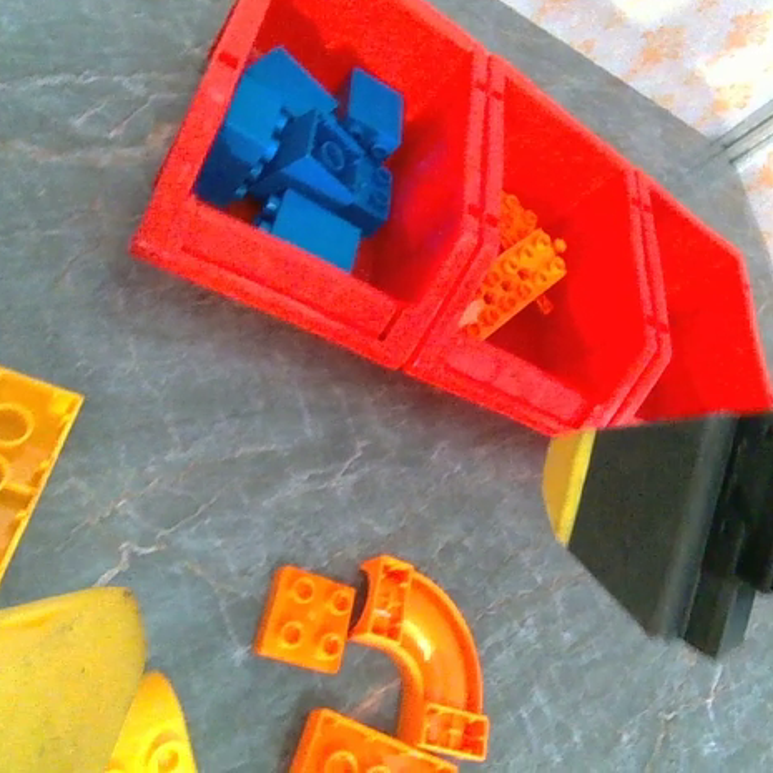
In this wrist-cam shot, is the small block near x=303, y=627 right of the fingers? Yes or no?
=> no
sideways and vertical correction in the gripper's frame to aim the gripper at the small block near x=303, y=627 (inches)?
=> You'd move 2.2 in left and 4.5 in down.
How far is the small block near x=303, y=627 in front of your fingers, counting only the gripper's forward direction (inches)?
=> I'd say 4.1 in.
